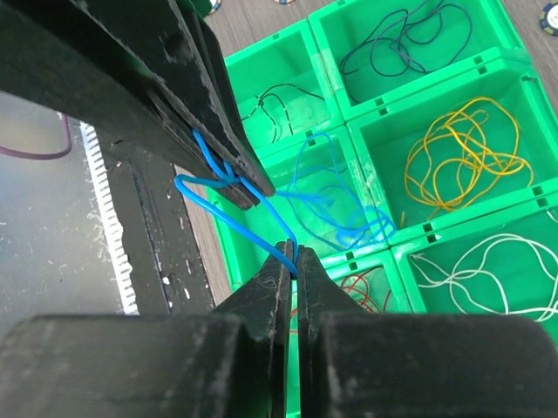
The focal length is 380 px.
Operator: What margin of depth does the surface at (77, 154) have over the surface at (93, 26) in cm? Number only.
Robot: 46.8
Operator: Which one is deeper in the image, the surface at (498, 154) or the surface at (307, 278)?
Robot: surface at (498, 154)
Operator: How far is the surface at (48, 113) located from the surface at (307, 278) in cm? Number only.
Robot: 63.0
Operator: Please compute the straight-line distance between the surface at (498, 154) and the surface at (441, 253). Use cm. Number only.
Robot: 11.0
